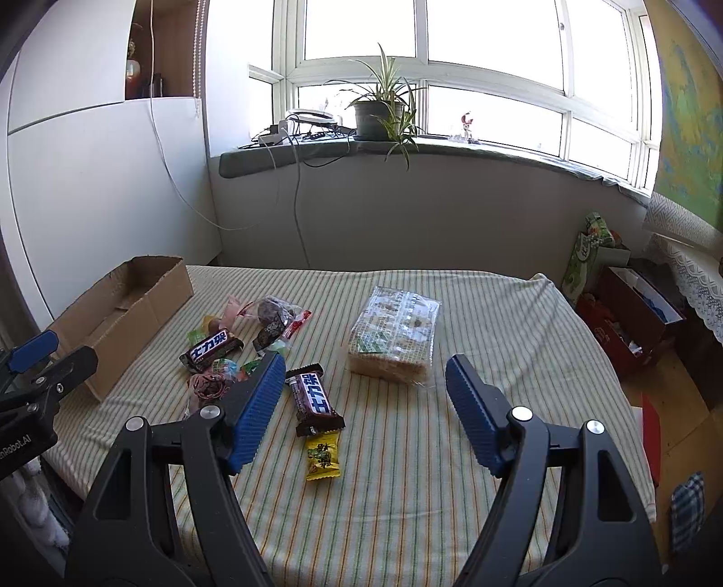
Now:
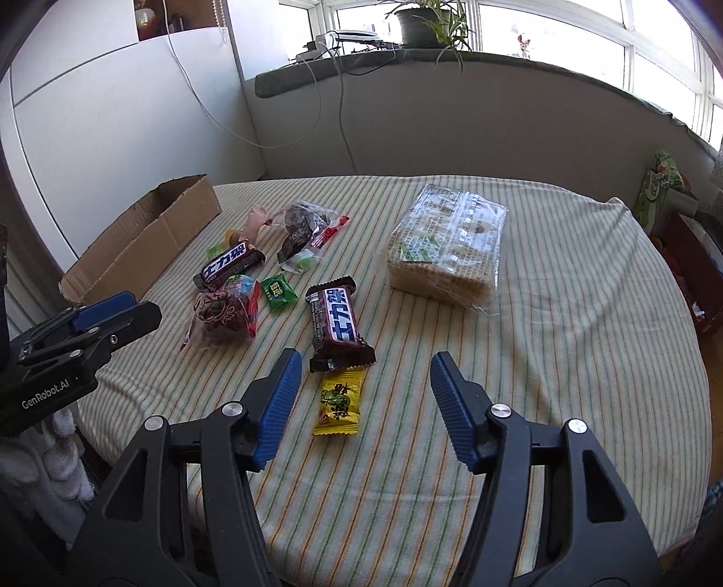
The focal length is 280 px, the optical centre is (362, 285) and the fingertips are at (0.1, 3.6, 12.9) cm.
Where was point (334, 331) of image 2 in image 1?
[313, 406]
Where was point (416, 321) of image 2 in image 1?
[372, 396]
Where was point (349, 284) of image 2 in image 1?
[319, 369]
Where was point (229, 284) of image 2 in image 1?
[217, 367]
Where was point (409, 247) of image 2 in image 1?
[364, 341]
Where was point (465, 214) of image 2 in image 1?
[406, 312]
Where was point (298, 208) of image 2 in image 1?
[270, 304]
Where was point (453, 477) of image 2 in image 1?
[414, 500]
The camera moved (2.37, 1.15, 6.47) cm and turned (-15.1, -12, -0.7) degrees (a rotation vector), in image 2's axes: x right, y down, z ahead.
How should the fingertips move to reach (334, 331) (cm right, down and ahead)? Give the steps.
In image 1: (313, 406)
Lens distortion: too large to triangulate
Depth ≈ 17.3 cm
Right of the camera = (x − centre x) × depth / focal length = (334 − 362) × 17.3 / 280 = -1.7 cm
Down from the camera = (y − centre y) × depth / focal length = (331 − 285) × 17.3 / 280 = 2.8 cm
Offset = (right, down, depth) − fingertips = (-1.7, 2.8, 17.3) − (0.1, 3.6, 12.9) = (-1.8, -0.8, 4.4) cm
Would closing now pinch that exact spot? no
